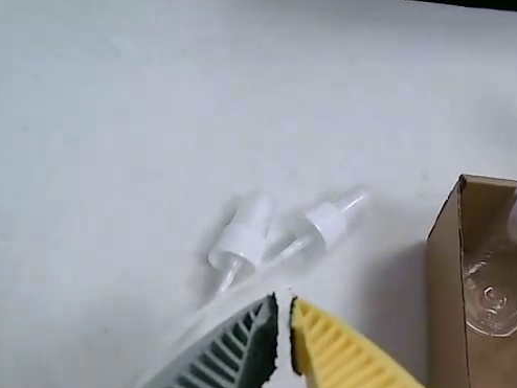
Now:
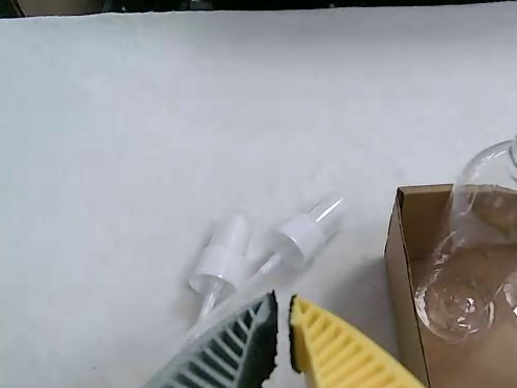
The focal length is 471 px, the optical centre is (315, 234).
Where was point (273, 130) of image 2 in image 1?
[303, 111]
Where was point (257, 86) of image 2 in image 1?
[291, 64]
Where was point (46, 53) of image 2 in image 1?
[79, 0]
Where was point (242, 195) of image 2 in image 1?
[266, 173]
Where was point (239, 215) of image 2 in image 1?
[262, 194]
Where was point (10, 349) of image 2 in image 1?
[20, 299]
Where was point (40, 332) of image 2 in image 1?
[52, 285]
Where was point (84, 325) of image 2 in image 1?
[97, 284]
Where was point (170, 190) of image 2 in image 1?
[194, 159]
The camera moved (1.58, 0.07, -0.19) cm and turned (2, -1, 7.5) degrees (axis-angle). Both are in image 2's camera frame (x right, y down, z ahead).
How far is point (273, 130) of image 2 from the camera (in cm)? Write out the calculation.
In image 1: (303, 111)
Lens distortion: small
Corrected for the turn = (303, 111) rotated by (-2, 1, -7.5) degrees = (297, 130)
Disparity in x = 297 - 273 = 24 px
Pixels from centre = 297 - 315 = -18 px
Depth = (focal length * move right - pixels from centre * move ahead) / disparity = (471 * 1.58 - (-18) * (-0.19)) / 24 = (744.18 - 3.42) / 24 = 740.76 / 24 = 30.9 cm
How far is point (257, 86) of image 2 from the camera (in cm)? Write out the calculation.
In image 1: (291, 64)
Lens distortion: small
Corrected for the turn = (291, 64) rotated by (-2, 1, -7.5) degrees = (279, 86)
Disparity in x = 279 - 257 = 22 px
Pixels from centre = 279 - 315 = -36 px
Depth = (focal length * move right - pixels from centre * move ahead) / disparity = (471 * 1.58 - (-36) * (-0.19)) / 22 = (744.18 - 6.84) / 22 = 737.34 / 22 = 33.5 cm
